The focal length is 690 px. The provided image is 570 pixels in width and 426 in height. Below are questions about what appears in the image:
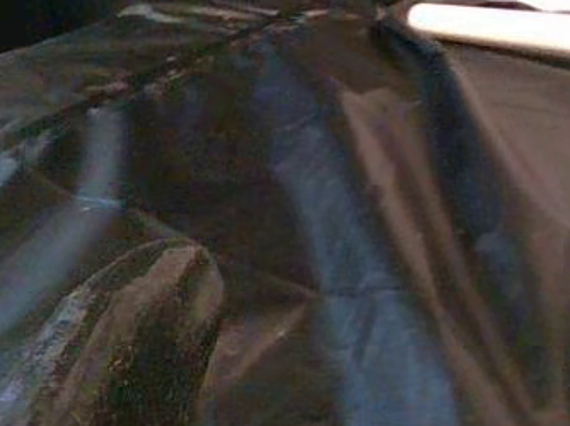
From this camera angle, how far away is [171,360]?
86mm

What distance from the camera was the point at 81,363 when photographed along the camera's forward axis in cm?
7.2

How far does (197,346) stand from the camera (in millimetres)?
95

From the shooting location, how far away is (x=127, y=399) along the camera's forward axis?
7.5 cm

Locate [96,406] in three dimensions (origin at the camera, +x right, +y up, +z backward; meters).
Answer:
(-0.018, -0.018, -0.070)

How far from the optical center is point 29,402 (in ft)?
0.224

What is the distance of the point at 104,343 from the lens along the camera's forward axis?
75mm

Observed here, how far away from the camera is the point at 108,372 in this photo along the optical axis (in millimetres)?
73

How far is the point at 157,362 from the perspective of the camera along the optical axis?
0.082 meters

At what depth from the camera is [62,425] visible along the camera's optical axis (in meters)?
0.067
